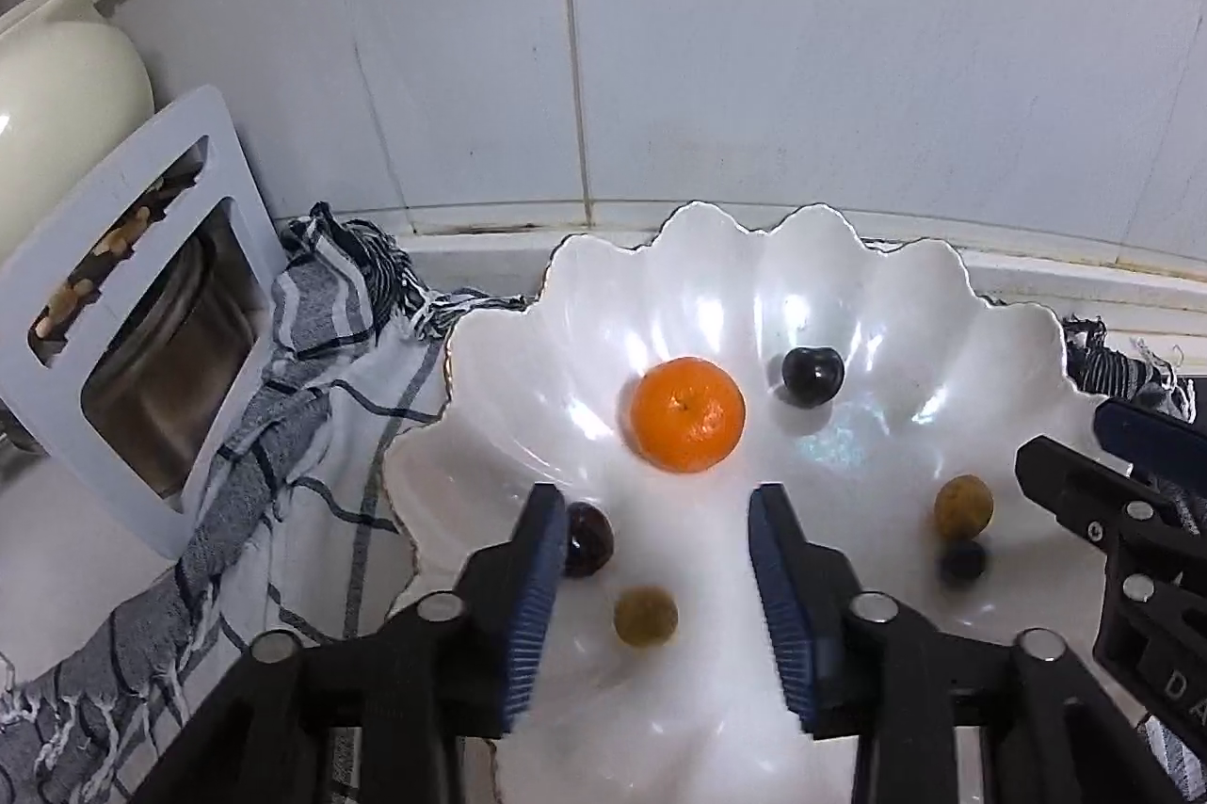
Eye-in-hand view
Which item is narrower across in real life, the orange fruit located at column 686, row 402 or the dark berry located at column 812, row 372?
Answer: the dark berry
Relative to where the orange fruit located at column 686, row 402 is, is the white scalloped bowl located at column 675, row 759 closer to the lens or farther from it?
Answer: closer
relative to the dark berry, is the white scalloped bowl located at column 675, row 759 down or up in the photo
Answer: down
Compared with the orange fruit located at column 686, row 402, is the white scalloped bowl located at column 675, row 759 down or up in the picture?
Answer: down
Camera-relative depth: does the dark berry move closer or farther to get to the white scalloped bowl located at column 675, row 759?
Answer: closer
